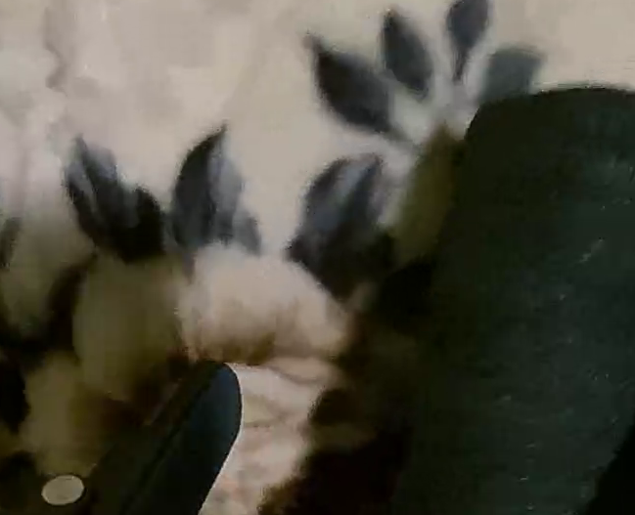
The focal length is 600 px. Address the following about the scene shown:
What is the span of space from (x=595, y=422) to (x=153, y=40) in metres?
0.115

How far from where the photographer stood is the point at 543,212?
10.3cm

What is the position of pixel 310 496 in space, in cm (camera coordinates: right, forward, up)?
(-0.3, 12.4, -5.2)

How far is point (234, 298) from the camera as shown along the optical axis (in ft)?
0.406

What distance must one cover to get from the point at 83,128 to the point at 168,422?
6.3 cm

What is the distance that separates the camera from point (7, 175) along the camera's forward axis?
0.120m

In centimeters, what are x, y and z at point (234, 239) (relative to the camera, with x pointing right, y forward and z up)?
(-1.7, 12.3, 0.3)

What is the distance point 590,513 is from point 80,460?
0.344ft

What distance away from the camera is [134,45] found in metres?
0.117

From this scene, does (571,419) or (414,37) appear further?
(414,37)

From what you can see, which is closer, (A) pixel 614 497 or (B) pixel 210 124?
(A) pixel 614 497

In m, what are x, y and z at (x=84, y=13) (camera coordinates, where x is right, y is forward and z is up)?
(-0.053, 0.116, 0.050)

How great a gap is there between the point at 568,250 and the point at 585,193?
0.46 inches

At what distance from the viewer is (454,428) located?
0.101 m

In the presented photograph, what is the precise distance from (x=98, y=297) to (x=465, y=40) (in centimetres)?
9.6

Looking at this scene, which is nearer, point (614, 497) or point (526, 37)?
point (614, 497)

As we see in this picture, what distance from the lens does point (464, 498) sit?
0.318 feet

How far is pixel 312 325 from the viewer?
0.124 meters

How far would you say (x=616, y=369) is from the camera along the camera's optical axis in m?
0.098

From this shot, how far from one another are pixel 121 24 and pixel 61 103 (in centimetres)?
2.1

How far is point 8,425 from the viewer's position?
122 mm
